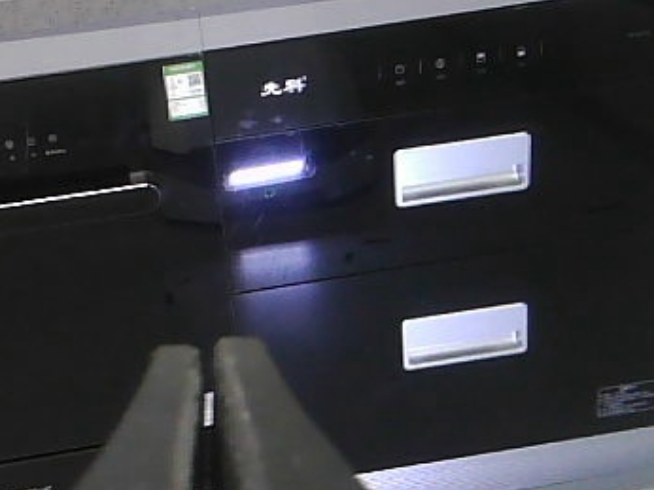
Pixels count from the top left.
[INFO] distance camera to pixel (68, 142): 102.8 centimeters
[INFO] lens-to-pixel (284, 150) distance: 108.8 centimeters
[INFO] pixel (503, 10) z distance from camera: 106.8 centimeters
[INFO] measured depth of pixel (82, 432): 120.5 centimeters
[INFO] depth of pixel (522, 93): 112.2 centimeters
